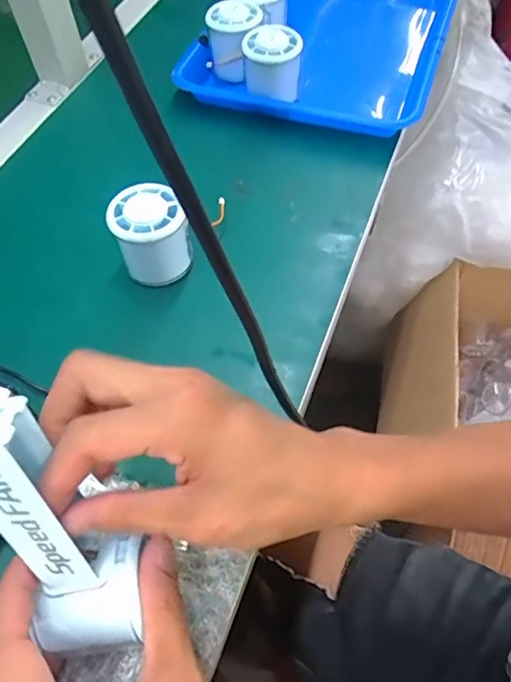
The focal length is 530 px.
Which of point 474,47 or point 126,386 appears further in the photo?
point 474,47

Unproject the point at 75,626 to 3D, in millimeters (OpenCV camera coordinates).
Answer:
(-85, 136, 252)

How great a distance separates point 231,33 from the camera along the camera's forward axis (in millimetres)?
526

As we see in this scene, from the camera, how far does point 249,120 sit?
1.723 ft

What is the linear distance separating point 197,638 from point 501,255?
67.0 cm

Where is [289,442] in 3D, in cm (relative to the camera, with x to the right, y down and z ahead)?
(1.5, 4.5, 23.8)

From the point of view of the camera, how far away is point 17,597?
0.779ft

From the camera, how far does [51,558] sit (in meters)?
0.237

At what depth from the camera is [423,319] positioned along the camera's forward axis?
2.897 ft

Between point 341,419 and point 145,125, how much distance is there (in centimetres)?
85.0

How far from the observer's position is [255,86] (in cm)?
52.7

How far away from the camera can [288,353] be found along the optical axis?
382mm

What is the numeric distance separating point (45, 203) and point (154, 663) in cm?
42.4

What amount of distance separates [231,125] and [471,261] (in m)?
0.451

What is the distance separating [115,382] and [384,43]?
779mm

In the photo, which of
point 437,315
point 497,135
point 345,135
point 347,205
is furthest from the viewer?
point 437,315

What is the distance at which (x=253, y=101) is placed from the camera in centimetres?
52.1

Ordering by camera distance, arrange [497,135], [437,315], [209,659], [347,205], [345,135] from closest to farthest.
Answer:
[209,659] → [347,205] → [345,135] → [497,135] → [437,315]

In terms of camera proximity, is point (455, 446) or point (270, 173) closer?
point (455, 446)

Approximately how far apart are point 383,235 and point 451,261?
110mm

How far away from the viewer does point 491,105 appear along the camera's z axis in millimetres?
725

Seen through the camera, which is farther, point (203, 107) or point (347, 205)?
point (203, 107)

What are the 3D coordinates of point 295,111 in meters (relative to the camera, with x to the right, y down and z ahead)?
(0.039, -0.225, 0.522)
